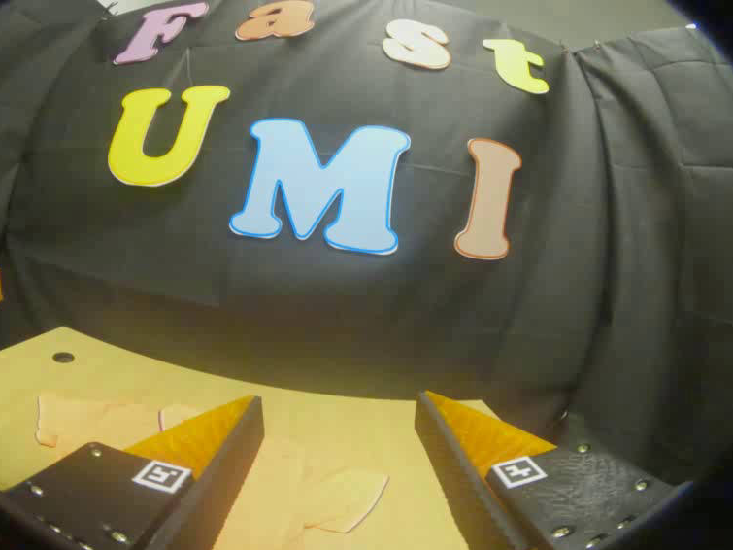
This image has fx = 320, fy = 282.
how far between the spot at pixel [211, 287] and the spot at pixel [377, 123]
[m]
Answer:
0.542 m
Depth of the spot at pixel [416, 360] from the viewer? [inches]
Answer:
26.8 in
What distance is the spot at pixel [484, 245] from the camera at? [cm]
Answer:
66.0 cm
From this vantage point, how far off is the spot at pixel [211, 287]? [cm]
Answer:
59.6 cm
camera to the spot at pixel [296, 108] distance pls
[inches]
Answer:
23.0 in
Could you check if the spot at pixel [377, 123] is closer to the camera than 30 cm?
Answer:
No
